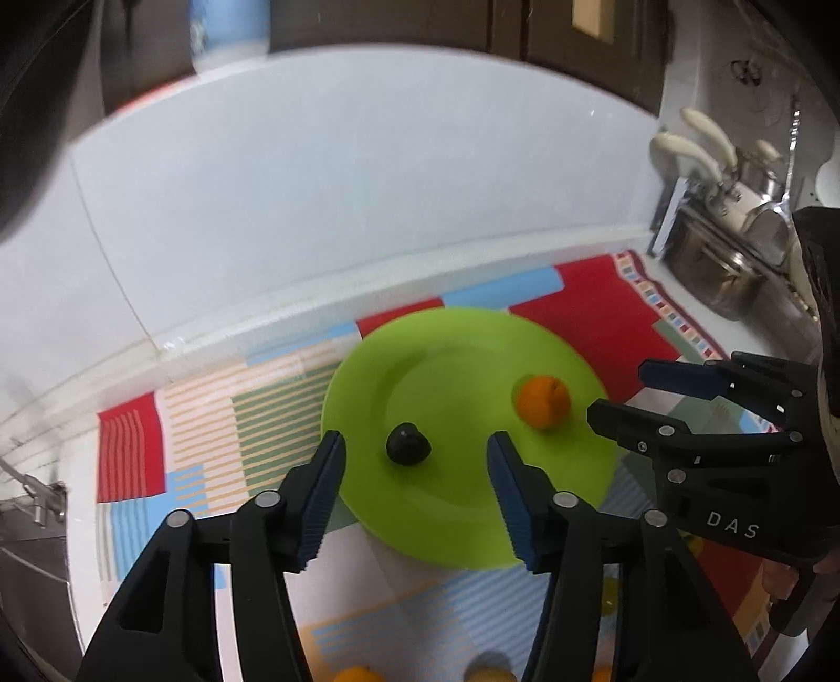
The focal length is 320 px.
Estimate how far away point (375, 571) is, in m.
0.164
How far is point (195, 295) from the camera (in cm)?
21.4
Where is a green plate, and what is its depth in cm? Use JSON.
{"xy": [444, 370], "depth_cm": 26.3}
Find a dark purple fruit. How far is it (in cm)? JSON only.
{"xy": [407, 446], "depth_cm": 19.7}
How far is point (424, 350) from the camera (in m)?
0.271
